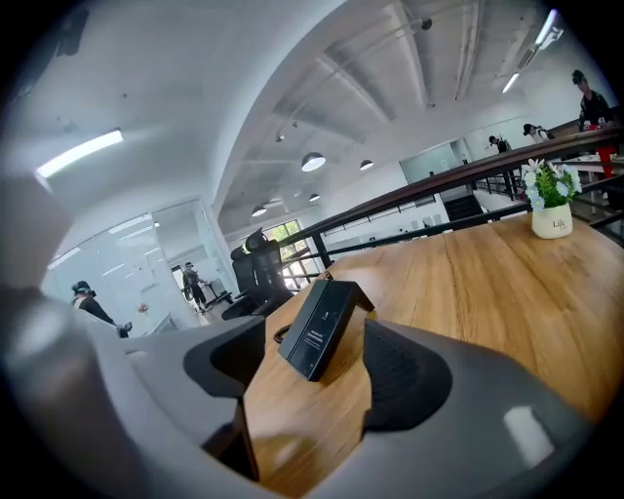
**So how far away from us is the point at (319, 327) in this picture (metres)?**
0.256

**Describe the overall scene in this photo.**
A gripper with grey and black jaws reaches toward a black box-like object on a wooden table, with a small pot of flowers farther back. Behind the table are a dark railing, a black office chair and glass partitions in a bright white room. Several people are visible in the background, and lamps hang from the ceiling.

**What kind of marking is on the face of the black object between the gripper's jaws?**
Small, light-coloured printed text

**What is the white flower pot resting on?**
The wooden table

